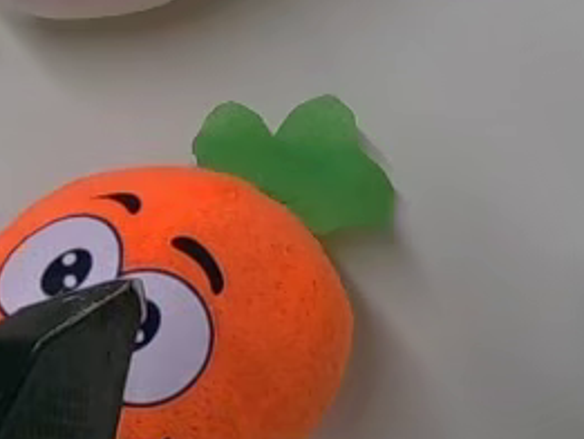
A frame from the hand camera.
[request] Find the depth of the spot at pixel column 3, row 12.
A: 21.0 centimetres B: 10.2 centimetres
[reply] A
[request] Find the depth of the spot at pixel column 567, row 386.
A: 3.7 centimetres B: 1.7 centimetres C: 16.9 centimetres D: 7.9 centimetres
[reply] C
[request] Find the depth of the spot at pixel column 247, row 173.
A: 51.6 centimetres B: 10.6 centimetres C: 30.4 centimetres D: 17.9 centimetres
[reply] D
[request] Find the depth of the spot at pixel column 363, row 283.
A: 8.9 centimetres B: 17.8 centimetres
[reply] B
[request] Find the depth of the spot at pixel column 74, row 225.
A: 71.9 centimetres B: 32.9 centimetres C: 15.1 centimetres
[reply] C
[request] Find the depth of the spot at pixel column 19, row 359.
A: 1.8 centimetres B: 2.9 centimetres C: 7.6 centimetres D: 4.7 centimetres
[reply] C
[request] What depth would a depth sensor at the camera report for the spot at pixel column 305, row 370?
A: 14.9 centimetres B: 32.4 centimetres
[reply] A
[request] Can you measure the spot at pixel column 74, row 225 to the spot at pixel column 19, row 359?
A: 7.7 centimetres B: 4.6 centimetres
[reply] A
